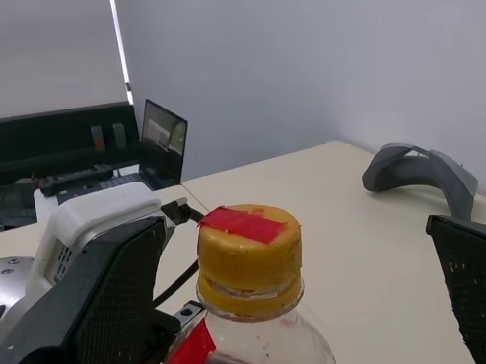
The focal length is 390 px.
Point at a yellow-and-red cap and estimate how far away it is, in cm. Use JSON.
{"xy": [248, 252], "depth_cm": 9.0}
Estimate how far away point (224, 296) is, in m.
0.098
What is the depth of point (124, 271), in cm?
7.4
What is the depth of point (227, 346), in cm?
10.6
